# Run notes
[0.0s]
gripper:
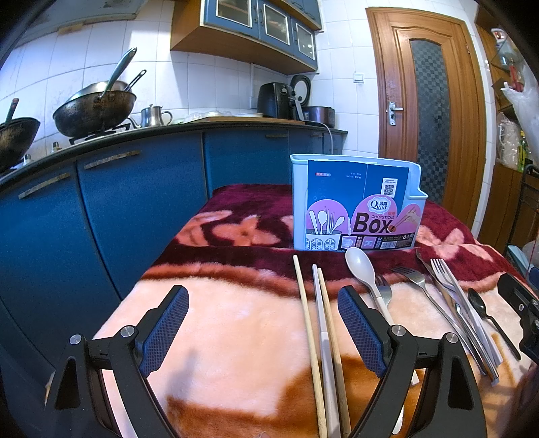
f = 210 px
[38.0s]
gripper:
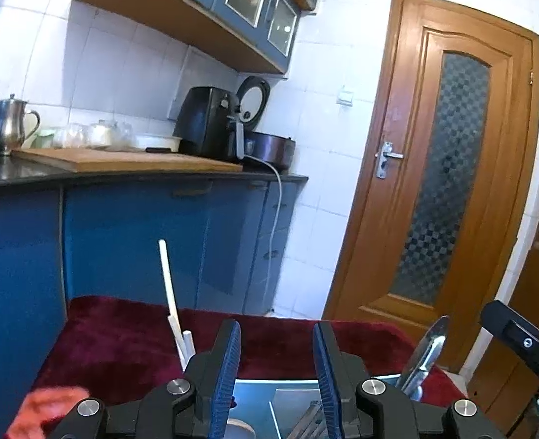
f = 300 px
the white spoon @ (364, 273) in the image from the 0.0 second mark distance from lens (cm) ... 19
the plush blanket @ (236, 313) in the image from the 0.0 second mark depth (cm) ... 17
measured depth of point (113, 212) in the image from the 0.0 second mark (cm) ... 42
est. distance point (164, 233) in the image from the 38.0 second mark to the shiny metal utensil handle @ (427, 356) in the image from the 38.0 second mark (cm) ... 65
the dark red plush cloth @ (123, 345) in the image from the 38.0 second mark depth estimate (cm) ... 34
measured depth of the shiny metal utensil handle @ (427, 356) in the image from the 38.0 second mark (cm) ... 21
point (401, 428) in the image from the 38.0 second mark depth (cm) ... 5
